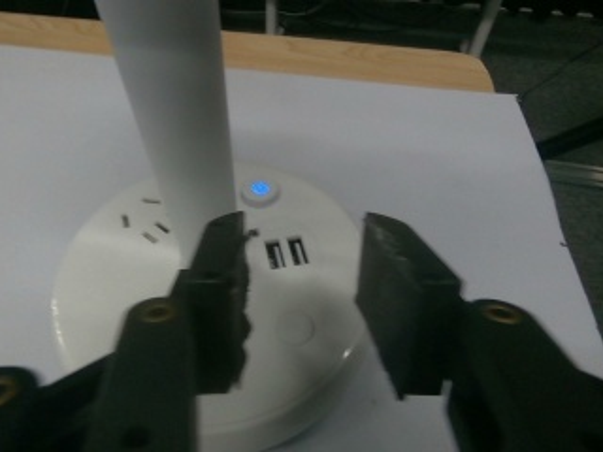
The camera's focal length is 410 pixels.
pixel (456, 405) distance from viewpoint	7.0 cm
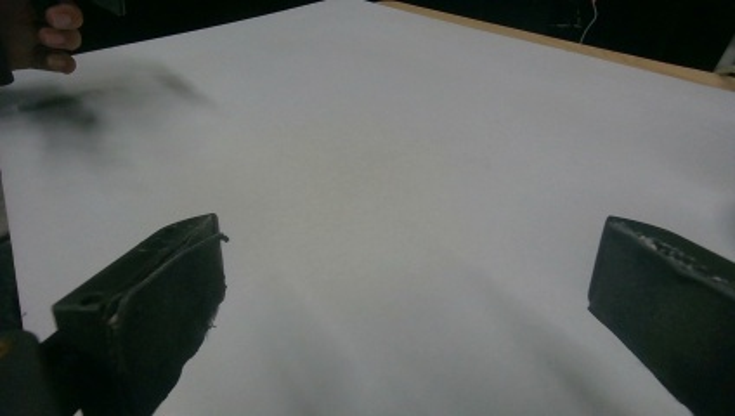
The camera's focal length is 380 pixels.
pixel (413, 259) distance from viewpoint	19.5 cm
